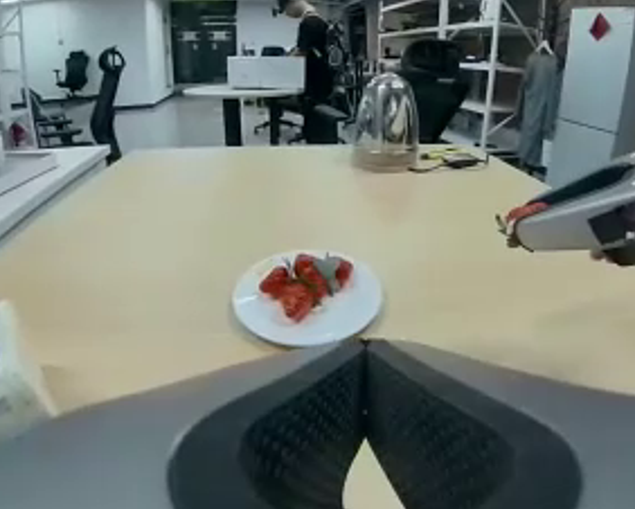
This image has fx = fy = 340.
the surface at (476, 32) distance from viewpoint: 296.6 centimetres
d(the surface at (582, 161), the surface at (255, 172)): 241.5 centimetres
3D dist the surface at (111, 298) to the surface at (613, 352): 51.9 centimetres
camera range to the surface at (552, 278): 37.0 centimetres
